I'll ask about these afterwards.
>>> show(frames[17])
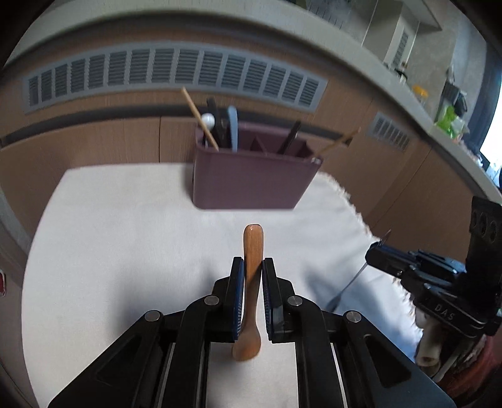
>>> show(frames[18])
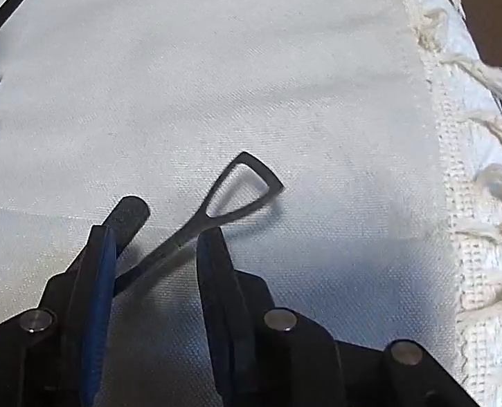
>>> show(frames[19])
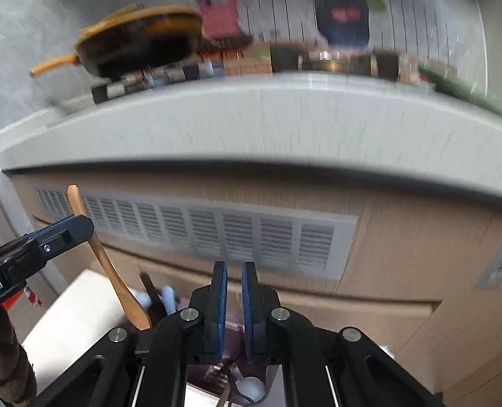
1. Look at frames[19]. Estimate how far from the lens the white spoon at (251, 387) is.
17 cm
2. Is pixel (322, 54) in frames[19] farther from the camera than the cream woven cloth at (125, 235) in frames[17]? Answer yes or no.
yes
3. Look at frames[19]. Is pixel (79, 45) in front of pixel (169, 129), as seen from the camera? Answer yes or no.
no
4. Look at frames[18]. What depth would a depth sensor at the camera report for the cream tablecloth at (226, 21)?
19 cm
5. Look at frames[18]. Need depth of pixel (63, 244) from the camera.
14 cm
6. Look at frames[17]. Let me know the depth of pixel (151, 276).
19 cm
